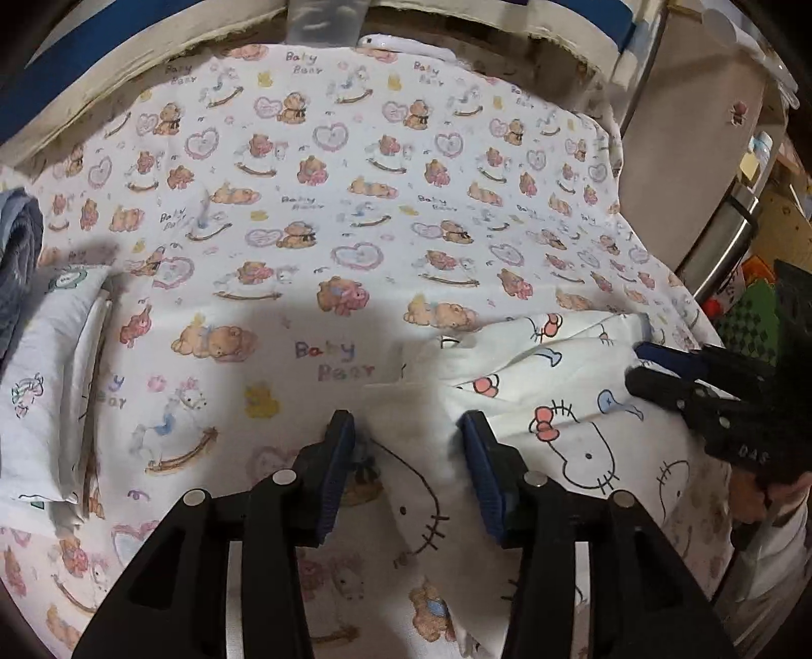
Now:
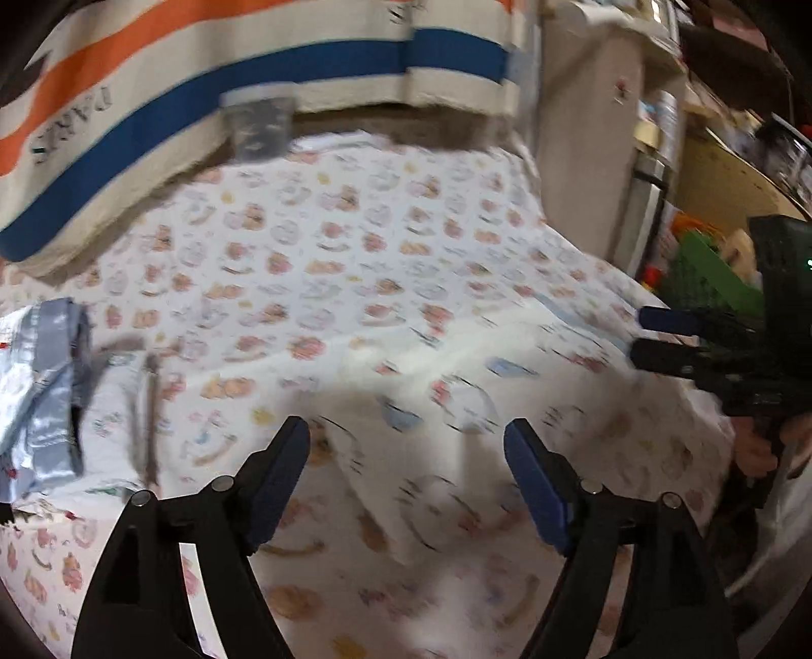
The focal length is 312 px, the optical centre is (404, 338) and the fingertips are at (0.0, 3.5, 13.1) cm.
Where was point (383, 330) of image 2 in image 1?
[449, 290]
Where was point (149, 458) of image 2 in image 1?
[86, 448]
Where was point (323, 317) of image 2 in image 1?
[365, 252]
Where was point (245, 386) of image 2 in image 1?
[238, 342]
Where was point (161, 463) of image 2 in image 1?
[101, 457]
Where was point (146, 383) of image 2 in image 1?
[95, 319]
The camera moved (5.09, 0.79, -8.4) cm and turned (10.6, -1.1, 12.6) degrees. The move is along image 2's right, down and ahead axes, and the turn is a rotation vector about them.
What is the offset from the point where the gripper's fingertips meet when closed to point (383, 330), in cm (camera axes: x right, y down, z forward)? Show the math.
In image 1: (449, 290)
Lens distortion: small
Corrected for the turn = (449, 290) rotated by (-10.6, 1.1, -12.6) degrees = (449, 338)
Disparity in x = 449 - 383 = 66 px
Pixels from centre = 449 - 404 = 45 px
Depth = (focal length × move right - pixels from centre × move ahead) / disparity = (312 × 5.09 - 45 × (-8.4)) / 66 = (1588.08 - (-378)) / 66 = 1966.08 / 66 = 29.8 cm
Right of the camera = (x - centre x) × depth / focal length = (383 - 404) × 29.8 / 312 = -2.0 cm
Down from the camera = (y - centre y) × depth / focal length = (330 - 338) × 29.8 / 312 = -0.8 cm
From the fingertips = (right, down, depth) - fingertips = (-2.0, -0.8, 29.8) - (0.0, 3.5, 13.1) = (-2.0, -4.3, 16.7) cm
Between the fingers? no
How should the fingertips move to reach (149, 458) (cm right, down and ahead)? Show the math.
In image 1: (86, 448)
Lens distortion: too large to triangulate
Depth by eye ≈ 15.4 cm
Right of the camera ≈ -18.2 cm
Down from the camera ≈ 8.6 cm
From the fingertips = (right, down, depth) - fingertips = (-18.2, 8.6, 15.4) - (0.0, 3.5, 13.1) = (-18.2, 5.1, 2.3) cm
Between the fingers? no
